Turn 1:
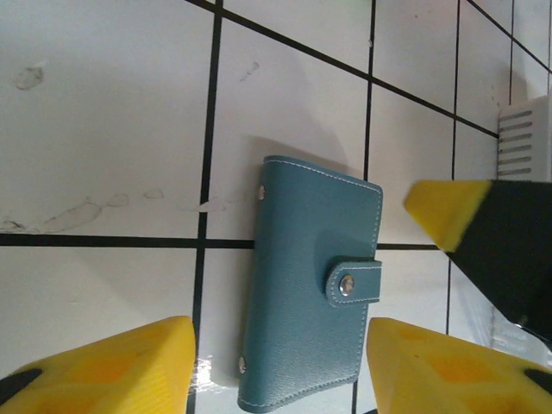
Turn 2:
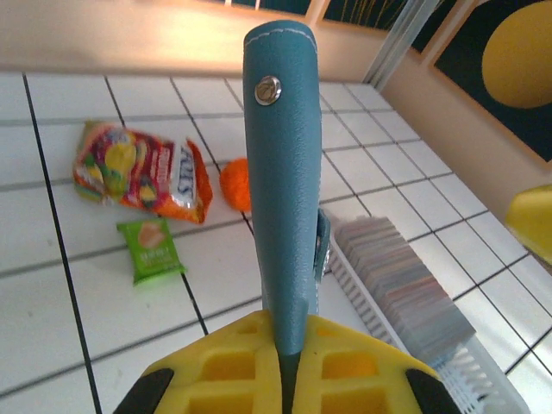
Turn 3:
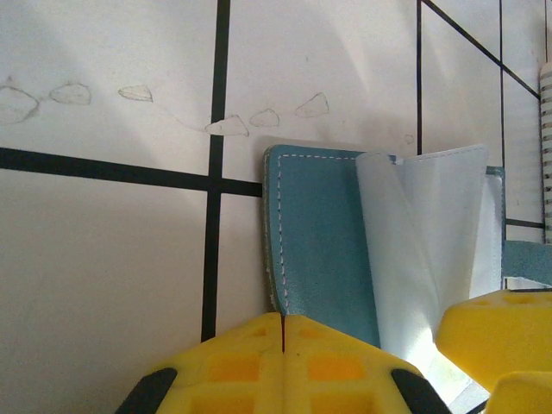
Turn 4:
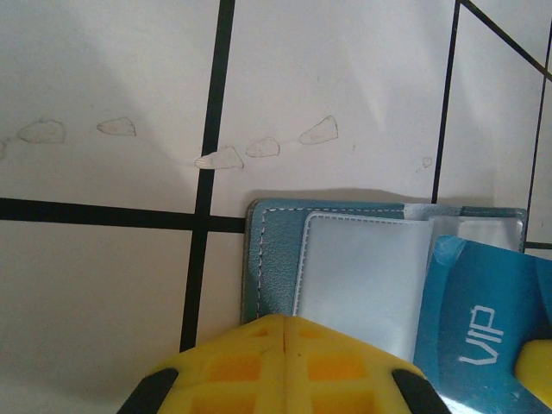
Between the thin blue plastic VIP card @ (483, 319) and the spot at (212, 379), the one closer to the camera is the spot at (212, 379).
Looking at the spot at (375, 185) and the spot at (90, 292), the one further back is the spot at (375, 185).
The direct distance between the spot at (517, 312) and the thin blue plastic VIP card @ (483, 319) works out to 0.4 in.
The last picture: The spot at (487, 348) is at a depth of 4.7 in.
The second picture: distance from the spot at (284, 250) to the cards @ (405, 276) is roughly 13.8 in
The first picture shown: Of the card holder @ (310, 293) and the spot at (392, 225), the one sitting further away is the spot at (392, 225).
